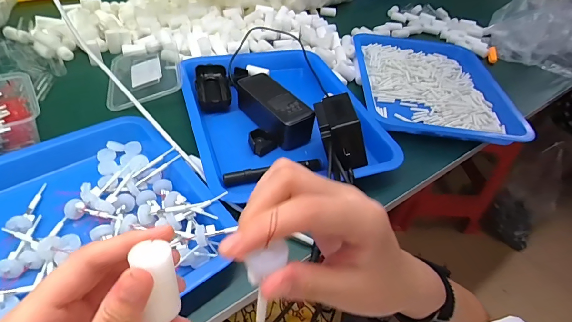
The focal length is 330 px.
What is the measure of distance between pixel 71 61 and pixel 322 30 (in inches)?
19.20

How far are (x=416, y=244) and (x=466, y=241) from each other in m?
0.233

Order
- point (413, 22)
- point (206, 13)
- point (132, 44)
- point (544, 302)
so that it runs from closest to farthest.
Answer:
point (132, 44)
point (206, 13)
point (413, 22)
point (544, 302)

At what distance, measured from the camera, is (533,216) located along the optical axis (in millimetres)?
1311

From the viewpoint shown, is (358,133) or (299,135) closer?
(358,133)

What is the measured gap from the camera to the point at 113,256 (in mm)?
164

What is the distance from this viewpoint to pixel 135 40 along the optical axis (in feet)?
2.037

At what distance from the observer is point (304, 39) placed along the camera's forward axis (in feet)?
2.262

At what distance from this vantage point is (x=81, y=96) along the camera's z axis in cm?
50.0

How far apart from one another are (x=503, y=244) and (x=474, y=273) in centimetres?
16.7

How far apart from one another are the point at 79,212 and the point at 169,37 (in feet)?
1.312

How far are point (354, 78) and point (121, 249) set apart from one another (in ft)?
1.743

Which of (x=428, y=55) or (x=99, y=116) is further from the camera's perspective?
(x=428, y=55)

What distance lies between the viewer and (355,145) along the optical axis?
1.327 feet

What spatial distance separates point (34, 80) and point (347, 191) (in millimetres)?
566

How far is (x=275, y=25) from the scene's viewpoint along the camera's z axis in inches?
27.43

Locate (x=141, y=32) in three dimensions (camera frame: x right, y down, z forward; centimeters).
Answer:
(-29.1, -25.9, 64.5)

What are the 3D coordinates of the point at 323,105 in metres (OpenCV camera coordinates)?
(0.048, -0.072, 0.422)

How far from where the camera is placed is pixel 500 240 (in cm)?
138.1

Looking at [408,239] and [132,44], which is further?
[408,239]

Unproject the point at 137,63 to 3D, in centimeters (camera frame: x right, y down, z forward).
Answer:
(-26.1, -17.3, 56.7)

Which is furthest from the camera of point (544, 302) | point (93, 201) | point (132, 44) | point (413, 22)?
point (544, 302)

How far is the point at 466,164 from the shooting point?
1.412 metres
